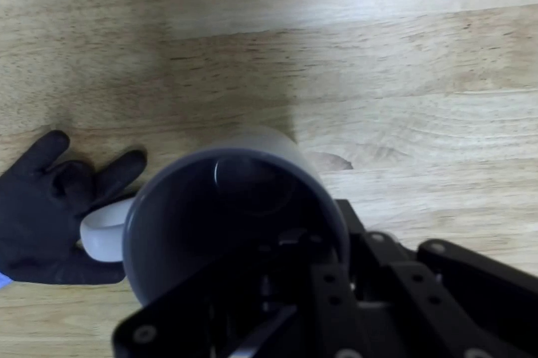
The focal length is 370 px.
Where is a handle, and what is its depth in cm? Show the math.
Location: (103, 223)
Endpoints: (97, 260), (108, 205)
Span in pixels = sqrt((108 - 97)**2 + (260 - 205)**2) = 56 px
Actual span ~ 4.5 cm
Distance = focal length * actual span / span in pixels = 370 * 4.5 / 56 = 29.7 cm
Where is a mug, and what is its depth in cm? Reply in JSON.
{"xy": [240, 192], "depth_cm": 25.6}
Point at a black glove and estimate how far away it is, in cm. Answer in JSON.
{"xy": [37, 203], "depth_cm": 27.7}
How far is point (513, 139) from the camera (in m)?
0.260
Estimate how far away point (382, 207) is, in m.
0.281
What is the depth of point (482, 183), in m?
0.271
